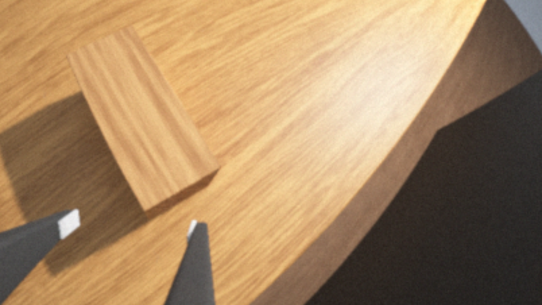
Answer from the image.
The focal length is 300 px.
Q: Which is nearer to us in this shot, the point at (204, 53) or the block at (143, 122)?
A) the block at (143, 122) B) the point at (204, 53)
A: A
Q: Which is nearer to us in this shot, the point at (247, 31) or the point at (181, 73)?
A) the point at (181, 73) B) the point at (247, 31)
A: A
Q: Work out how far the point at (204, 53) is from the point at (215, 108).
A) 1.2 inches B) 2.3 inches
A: B
